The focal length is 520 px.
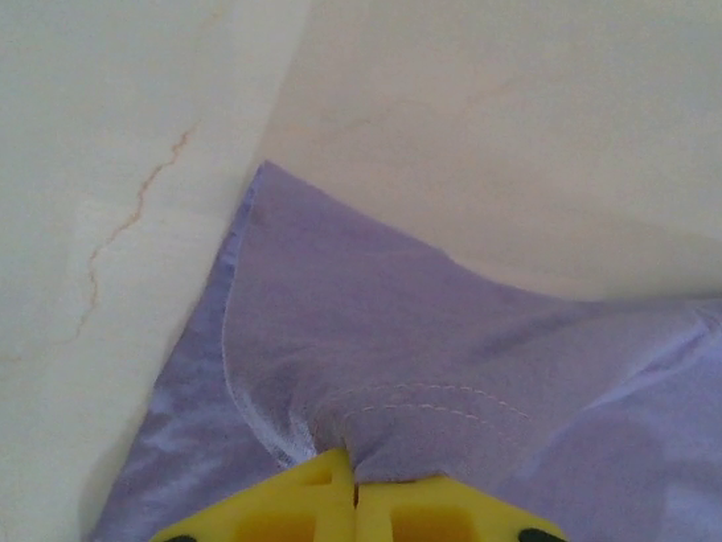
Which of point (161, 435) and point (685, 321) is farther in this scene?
point (685, 321)

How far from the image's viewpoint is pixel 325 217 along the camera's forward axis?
22.7 centimetres

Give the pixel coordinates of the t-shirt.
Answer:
(455,406)

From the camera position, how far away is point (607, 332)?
257 millimetres

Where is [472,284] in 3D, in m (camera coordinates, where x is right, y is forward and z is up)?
(0.051, 0.239, -0.006)

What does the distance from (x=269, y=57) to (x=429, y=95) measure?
0.07m

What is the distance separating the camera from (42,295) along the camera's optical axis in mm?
199

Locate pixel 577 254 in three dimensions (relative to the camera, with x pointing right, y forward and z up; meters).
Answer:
(0.107, 0.259, 0.008)

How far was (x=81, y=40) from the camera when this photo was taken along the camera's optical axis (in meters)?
0.21

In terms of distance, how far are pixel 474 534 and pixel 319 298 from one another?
156 mm

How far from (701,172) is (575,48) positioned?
0.316ft

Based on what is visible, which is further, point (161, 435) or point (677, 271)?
point (677, 271)

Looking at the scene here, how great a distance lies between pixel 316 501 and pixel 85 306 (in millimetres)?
168

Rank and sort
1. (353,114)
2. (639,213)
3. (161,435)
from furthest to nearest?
1. (639,213)
2. (353,114)
3. (161,435)

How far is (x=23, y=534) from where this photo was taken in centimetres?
19.1

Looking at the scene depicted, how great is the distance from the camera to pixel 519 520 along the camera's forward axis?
6.6cm

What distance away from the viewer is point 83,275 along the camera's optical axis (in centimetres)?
20.3

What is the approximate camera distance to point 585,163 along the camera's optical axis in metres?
0.26
